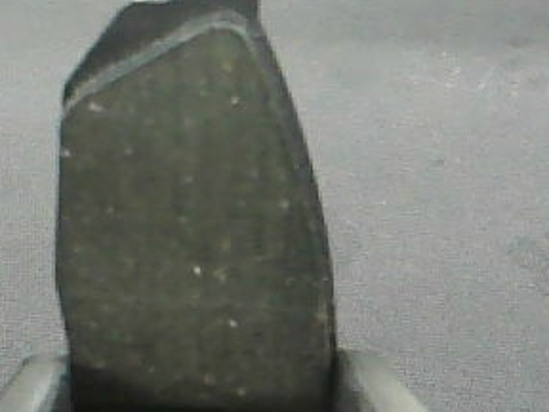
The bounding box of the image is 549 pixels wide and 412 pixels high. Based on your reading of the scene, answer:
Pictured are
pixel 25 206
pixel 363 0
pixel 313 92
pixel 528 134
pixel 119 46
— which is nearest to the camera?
pixel 119 46

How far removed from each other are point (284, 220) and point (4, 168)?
17.65 inches

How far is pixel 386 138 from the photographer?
560 millimetres

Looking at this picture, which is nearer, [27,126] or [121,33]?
[121,33]

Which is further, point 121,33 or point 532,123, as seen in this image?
point 532,123

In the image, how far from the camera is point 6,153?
0.55 metres

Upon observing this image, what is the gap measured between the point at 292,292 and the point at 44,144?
1.510 feet

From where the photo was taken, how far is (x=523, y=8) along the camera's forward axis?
0.69 metres

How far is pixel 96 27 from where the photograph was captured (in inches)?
26.30

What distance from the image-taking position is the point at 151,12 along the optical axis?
0.380ft

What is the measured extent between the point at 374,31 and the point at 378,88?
7.4 cm

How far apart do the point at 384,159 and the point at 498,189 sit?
0.07 meters

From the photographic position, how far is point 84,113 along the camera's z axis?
0.370ft

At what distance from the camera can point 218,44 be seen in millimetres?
113

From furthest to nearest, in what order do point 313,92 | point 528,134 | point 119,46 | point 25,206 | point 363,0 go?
point 363,0 → point 313,92 → point 528,134 → point 25,206 → point 119,46

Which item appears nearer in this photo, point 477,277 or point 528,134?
point 477,277

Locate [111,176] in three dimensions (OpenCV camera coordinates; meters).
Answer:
(-0.020, -0.004, 0.114)

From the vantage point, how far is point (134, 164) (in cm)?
11.4

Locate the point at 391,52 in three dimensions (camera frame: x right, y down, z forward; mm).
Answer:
(78, -103, 640)

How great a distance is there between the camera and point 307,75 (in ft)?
2.02

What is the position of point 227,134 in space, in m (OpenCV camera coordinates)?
(-0.006, -0.009, 0.115)

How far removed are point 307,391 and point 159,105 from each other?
41mm

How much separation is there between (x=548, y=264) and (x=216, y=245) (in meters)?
0.39
